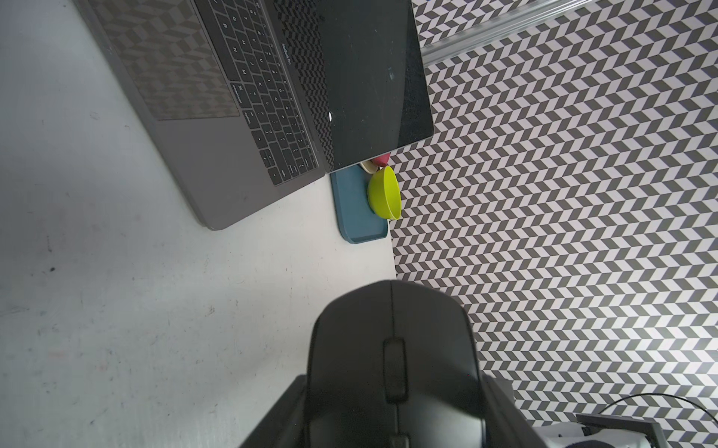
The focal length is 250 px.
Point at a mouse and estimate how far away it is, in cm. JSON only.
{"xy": [412, 319], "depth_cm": 8.6}
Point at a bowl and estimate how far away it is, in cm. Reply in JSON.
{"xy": [382, 192], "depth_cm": 55.1}
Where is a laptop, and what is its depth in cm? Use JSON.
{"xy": [245, 109], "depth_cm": 26.8}
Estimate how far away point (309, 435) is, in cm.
7.5
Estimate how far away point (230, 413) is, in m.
0.228
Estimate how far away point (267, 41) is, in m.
0.304
